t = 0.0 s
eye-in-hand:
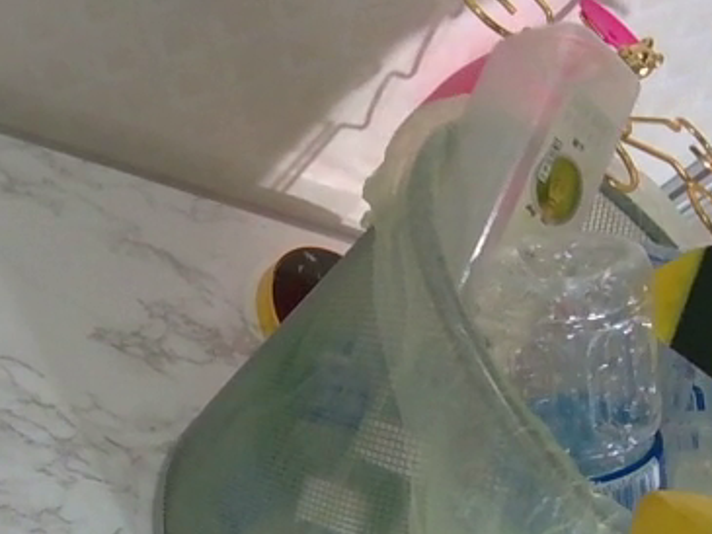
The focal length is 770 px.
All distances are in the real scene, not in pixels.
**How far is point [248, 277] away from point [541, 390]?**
0.362 metres.

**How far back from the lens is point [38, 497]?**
0.423 metres.

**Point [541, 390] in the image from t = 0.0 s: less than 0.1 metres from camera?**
No.

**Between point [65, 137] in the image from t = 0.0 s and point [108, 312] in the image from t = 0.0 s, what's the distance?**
0.169 metres.

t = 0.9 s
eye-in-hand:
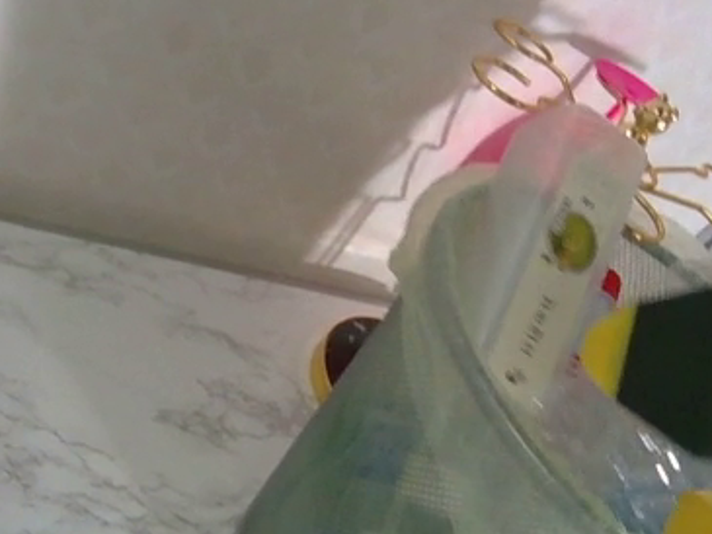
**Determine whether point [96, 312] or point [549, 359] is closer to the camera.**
Point [549, 359].

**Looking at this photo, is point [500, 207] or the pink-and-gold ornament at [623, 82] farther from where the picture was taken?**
The pink-and-gold ornament at [623, 82].

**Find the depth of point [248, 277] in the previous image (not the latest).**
0.649 metres.

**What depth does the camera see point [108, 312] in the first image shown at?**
0.533 metres.

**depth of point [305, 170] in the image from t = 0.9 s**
0.667 metres.

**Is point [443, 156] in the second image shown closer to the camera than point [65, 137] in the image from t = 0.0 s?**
No.

